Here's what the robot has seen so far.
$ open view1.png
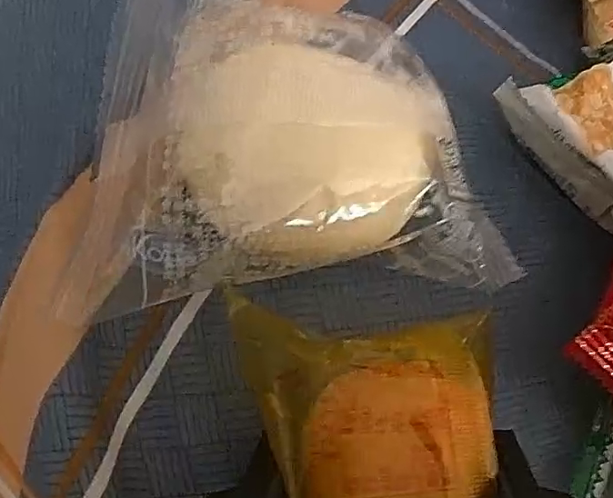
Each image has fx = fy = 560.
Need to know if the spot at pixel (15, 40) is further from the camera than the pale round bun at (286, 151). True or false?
True

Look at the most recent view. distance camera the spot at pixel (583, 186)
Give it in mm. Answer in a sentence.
The z-distance from the camera to the spot at pixel (583, 186) is 150 mm.

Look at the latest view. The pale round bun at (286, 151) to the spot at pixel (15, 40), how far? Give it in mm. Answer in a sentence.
A straight line from the pale round bun at (286, 151) to the spot at pixel (15, 40) would be 103 mm long.

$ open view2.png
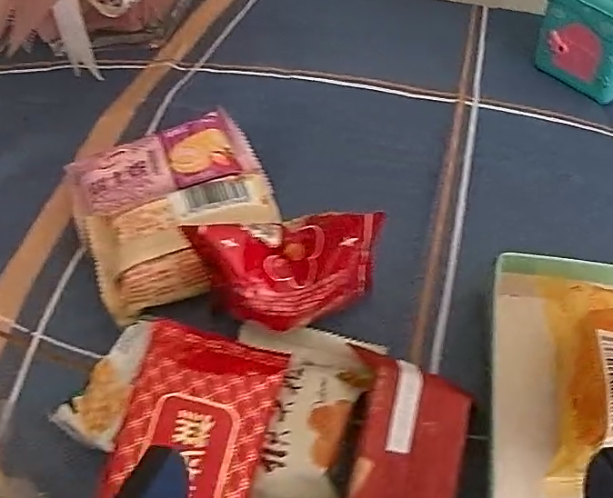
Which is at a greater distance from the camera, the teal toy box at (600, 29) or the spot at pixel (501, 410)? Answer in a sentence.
As for the teal toy box at (600, 29) and the spot at pixel (501, 410), the farther away is the teal toy box at (600, 29).

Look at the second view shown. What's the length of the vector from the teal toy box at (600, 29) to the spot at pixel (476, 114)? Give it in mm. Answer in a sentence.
A straight line from the teal toy box at (600, 29) to the spot at pixel (476, 114) would be 111 mm long.

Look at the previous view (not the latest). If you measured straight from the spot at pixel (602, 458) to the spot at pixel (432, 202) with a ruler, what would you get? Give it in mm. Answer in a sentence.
In the real scene, the spot at pixel (602, 458) and the spot at pixel (432, 202) are separated by 88 mm, point to point.

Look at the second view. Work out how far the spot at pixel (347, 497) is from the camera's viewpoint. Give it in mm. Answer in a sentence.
The camera depth at the spot at pixel (347, 497) is 188 mm.

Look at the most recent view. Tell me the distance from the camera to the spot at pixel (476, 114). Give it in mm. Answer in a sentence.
The spot at pixel (476, 114) lies at roughly 345 mm from the camera.

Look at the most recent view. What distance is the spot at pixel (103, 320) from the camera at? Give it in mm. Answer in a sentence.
The spot at pixel (103, 320) has a depth from the camera of 267 mm.

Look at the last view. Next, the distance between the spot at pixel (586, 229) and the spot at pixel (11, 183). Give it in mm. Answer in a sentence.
Measured point to point, the spot at pixel (586, 229) and the spot at pixel (11, 183) are 357 mm apart.

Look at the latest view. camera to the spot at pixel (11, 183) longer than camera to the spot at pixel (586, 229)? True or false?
True

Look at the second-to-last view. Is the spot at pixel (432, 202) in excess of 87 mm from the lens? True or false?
True

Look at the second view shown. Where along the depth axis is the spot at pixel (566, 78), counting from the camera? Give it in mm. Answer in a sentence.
The distance between the lens and the spot at pixel (566, 78) is 373 mm.

